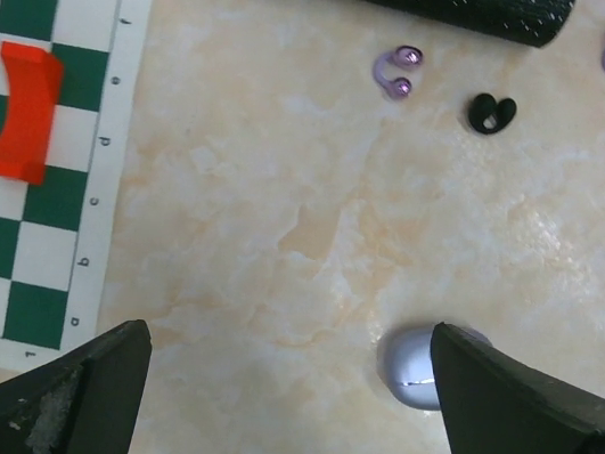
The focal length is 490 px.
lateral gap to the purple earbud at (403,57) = Right 6.7 centimetres.
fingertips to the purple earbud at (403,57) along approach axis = 19.4 centimetres.
